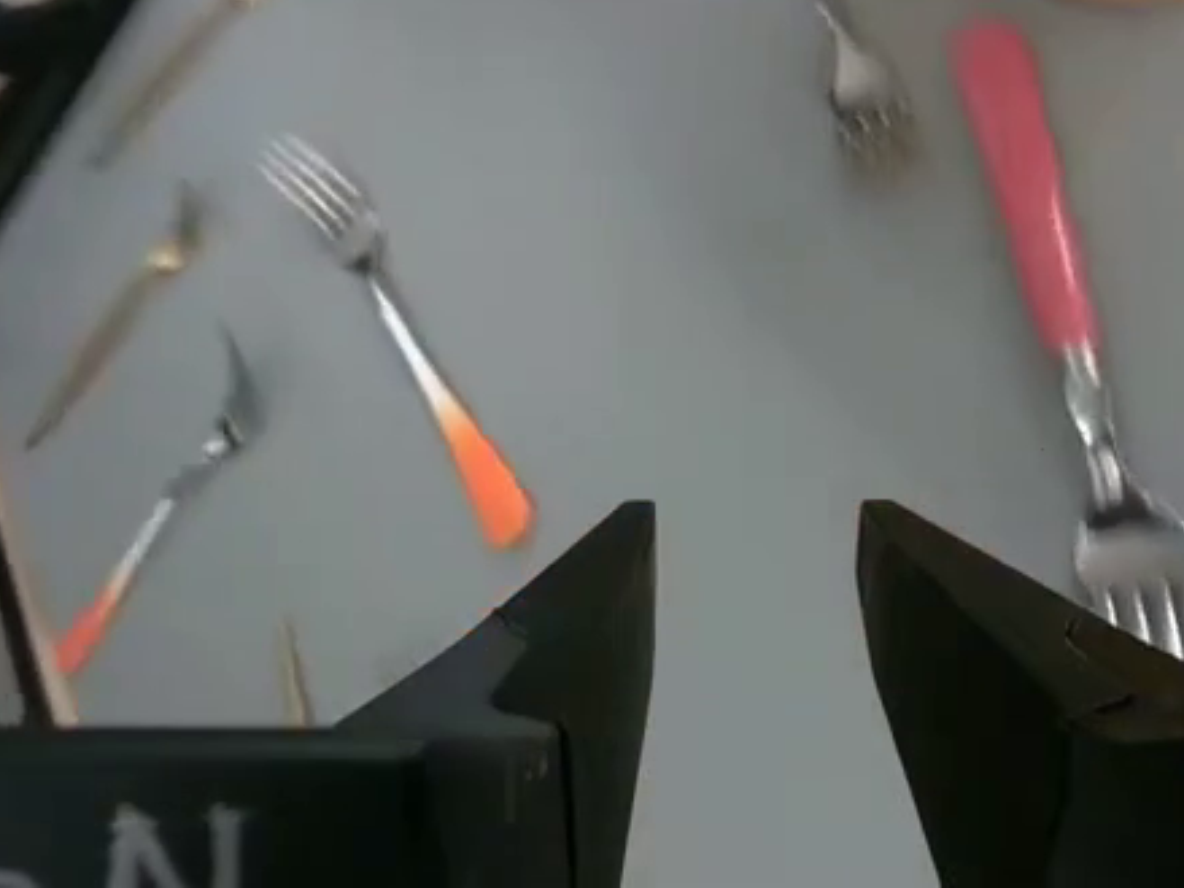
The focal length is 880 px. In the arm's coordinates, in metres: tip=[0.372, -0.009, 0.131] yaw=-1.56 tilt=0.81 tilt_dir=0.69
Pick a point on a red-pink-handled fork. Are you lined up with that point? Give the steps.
Red-pink-handled fork: at (1042, 271)
Where the gripper would land, going straight down: (1032, 584)
Offset right in the picture ≈ 0.012 m
Offset up in the picture ≈ 0.074 m
Picture right, in the arm's axes = (cos(yaw), sin(yaw)) = (cos(-1.56), sin(-1.56)) = (0.011, -1.000)
Picture up, in the arm's axes = (-sin(yaw), cos(yaw)) = (1.000, 0.011)
Move = offset right × picture right + offset up × picture up = 0.012 × (0.011, -1.000) + 0.074 × (1.000, 0.011) = (0.074, -0.011) m
Goal = tip + move = (0.372, -0.009) + (0.074, -0.011) = (0.446, -0.020) m
Length of the move = √(0.074² + (-0.011)²) = 0.075 m
Lined up (within 0.02 m)? 0.075 ≥ 0.02, so no
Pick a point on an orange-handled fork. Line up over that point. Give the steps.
Orange-handled fork: at (397, 333)
Where the gripper would land, going straight down: (1032, 584)
Offset right in the picture ≈ -0.217 m
Offset up in the picture ≈ 0.096 m
Picture right, in the arm's axes = (cos(yaw), sin(yaw)) = (cos(-1.56), sin(-1.56)) = (0.011, -1.000)
Picture up, in the arm's axes = (-sin(yaw), cos(yaw)) = (1.000, 0.011)
Move = offset right × picture right + offset up × picture up = -0.217 × (0.011, -1.000) + 0.096 × (1.000, 0.011) = (0.094, 0.218) m
Goal = tip + move = (0.372, -0.009) + (0.094, 0.218) = (0.466, 0.209) m
Length of the move = √(0.094² + 0.218²) = 0.237 m
Lined up before moving (within 0.02 m)? 0.237 ≥ 0.02, so no
